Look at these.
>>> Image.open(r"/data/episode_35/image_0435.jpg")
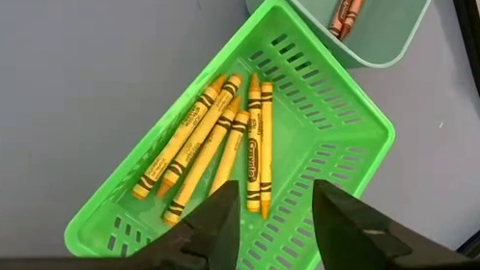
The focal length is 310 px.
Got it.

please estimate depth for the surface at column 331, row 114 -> The scene depth at the surface at column 331, row 114 is 0.207 meters.
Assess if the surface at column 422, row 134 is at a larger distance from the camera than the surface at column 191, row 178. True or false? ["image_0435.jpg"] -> true
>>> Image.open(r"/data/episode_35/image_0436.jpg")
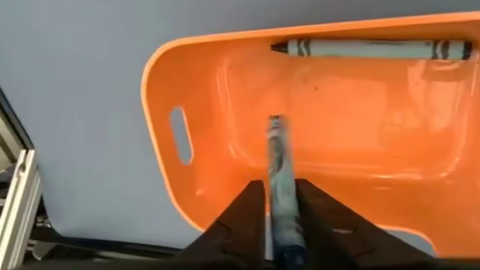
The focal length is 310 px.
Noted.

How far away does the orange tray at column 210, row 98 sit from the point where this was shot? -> The scene depth at the orange tray at column 210, row 98 is 0.185 meters.
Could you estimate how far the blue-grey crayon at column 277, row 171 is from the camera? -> From the viewpoint of this photo, the blue-grey crayon at column 277, row 171 is 0.102 meters away.
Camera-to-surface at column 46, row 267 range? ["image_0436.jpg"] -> Seen from the camera, the surface at column 46, row 267 lies at a depth of 0.036 meters.
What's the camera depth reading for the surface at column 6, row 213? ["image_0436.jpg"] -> Measured from the camera, the surface at column 6, row 213 is 0.277 meters away.
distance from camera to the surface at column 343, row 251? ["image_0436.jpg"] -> Relative to the camera, the surface at column 343, row 251 sits at a depth of 0.061 meters.
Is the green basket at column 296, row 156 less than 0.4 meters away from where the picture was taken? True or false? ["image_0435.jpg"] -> true
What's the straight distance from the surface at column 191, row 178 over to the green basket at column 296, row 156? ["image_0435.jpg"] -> The straight-line distance between the surface at column 191, row 178 and the green basket at column 296, row 156 is 0.079 meters.
